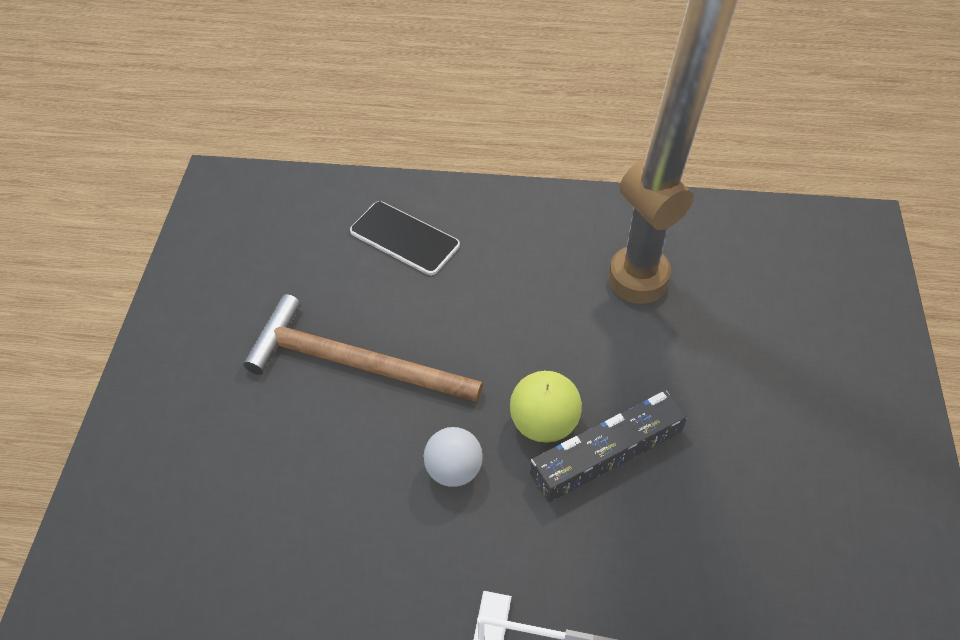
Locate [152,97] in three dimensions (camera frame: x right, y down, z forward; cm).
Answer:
(-91.0, -61.8, 252.8)

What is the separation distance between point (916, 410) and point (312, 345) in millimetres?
741

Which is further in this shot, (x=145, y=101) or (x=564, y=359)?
(x=145, y=101)

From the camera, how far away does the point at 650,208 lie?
1.053m

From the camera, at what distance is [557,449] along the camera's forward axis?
3.379 ft

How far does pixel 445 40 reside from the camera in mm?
2663

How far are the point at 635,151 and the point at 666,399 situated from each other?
4.694ft

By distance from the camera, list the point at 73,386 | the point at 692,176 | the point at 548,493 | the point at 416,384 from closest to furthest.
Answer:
1. the point at 548,493
2. the point at 416,384
3. the point at 73,386
4. the point at 692,176

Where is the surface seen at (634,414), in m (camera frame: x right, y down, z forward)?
(0.179, 0.110, 1.056)

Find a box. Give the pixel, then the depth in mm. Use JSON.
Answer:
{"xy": [607, 445], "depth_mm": 1032}

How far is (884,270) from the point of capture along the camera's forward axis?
1.226 meters

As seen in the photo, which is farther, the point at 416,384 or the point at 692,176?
the point at 692,176

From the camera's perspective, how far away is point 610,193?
1315 millimetres

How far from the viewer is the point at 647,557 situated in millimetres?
993

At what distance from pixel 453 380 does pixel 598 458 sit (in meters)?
0.200

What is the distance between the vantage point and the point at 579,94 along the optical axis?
99.05 inches

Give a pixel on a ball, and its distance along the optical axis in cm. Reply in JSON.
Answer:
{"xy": [453, 456], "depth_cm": 99.8}

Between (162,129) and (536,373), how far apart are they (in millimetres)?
1768

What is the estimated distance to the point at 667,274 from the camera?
3.877 ft
